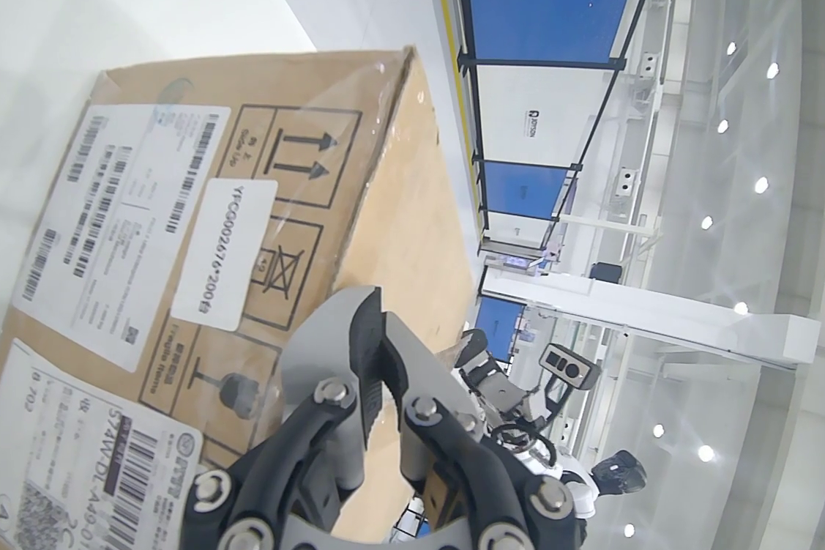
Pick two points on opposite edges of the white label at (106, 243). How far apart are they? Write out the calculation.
Real size ≈ 9.8 cm
Edges: (71, 339), (158, 106)
Size in pixels = √((158 − 71)² + (339 − 106)²) = 249 px
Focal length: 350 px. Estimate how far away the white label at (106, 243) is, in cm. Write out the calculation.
Distance from the camera = focal length × real size ÷ size in pixels = 350 × 9.8 ÷ 249 = 13.8 cm
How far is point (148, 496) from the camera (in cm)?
10.9
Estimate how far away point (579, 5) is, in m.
1.92
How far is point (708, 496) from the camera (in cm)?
326.4
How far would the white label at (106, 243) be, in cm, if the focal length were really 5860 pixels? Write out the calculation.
Distance from the camera = focal length × real size ÷ size in pixels = 5860 × 9.8 ÷ 249 = 230.6 cm
